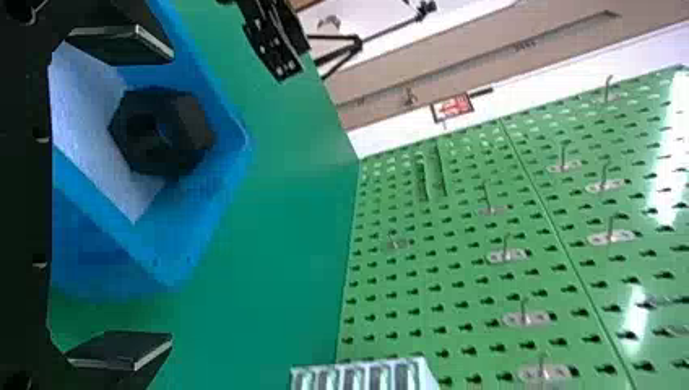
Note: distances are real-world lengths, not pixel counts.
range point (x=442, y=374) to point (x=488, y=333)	11.3 cm.
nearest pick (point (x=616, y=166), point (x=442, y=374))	Point (x=442, y=374).
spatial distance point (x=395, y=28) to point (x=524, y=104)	56.4 cm.
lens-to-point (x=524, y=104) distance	132.3 cm.
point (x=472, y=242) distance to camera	81.9 cm.
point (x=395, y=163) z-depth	119.0 cm.
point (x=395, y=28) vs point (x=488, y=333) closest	Point (x=488, y=333).
